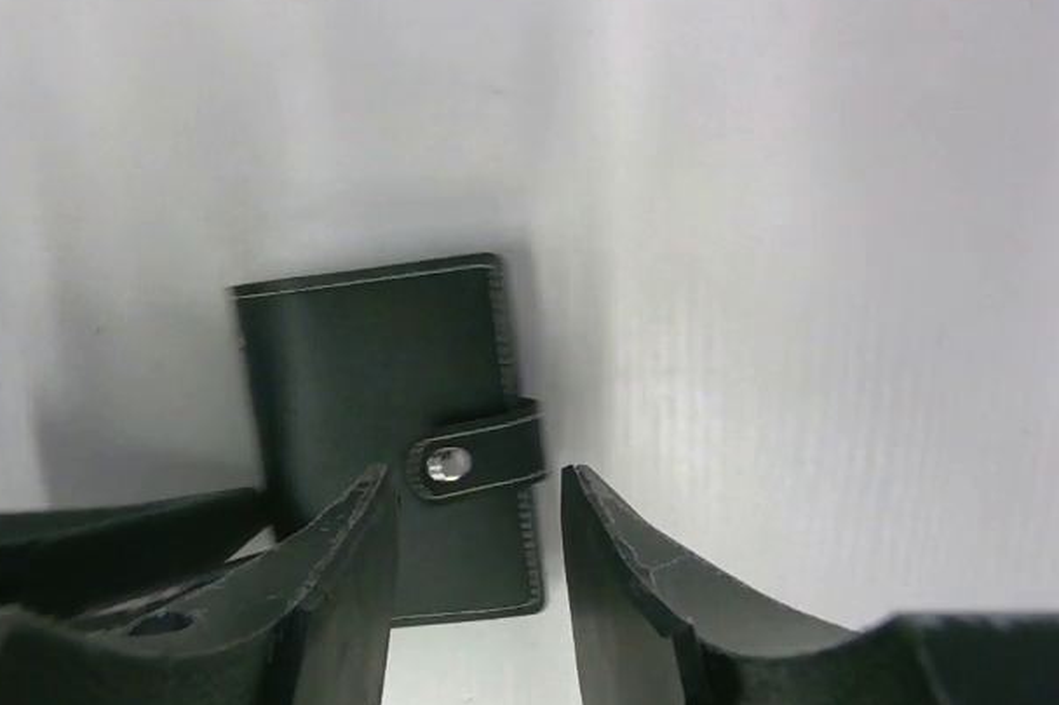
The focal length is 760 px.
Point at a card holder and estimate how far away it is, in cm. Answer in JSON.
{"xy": [378, 347], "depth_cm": 21.0}
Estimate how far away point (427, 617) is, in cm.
22.4
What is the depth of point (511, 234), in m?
0.211
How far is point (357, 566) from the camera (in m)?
0.101
